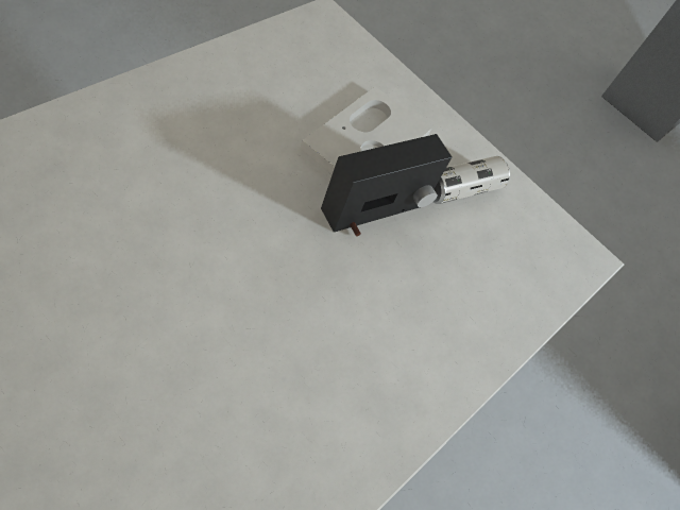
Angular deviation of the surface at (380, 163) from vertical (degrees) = 90
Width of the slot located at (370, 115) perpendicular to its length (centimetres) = 4.5
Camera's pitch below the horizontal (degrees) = 55
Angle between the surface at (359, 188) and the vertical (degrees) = 0
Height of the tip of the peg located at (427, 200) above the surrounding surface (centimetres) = 1.6
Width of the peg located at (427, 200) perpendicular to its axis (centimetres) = 3.3
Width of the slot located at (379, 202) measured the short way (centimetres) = 2.4
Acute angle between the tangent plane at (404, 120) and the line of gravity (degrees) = 90
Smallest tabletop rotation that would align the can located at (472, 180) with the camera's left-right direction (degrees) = 25
